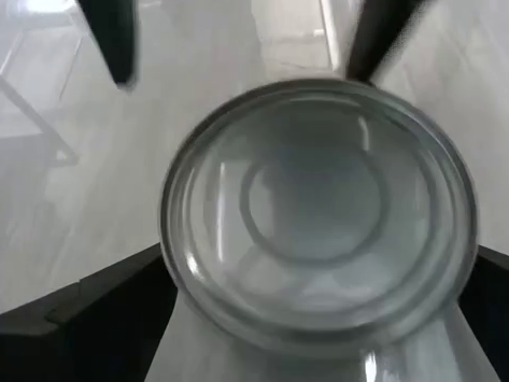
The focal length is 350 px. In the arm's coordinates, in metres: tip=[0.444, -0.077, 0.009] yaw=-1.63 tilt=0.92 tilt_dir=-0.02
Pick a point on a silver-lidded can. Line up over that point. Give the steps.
Silver-lidded can: pixel (317, 216)
Where the gripper would land: (316, 253)
Error right in the picture: about 0.000 m
Error up in the picture: about 0.002 m
Picture right, in the arm's axes = (cos(yaw), sin(yaw)) = (cos(-1.63), sin(-1.63)) = (-0.059, -0.998)
Picture up, in the arm's axes = (-sin(yaw), cos(yaw)) = (0.998, -0.059)
Move = error right * picture right + error up * picture up = 0.000 * (-0.059, -0.998) + 0.002 * (0.998, -0.059) = (0.002, 0.000) m
Target = tip + move = (0.444, -0.077) + (0.002, 0.000) = (0.446, -0.077) m
Distance to move = sqrt(0.002^2 + 0.000^2) = 0.002 m
Lined up to begin with (within 0.02 m)? 0.002 < 0.02, so yes
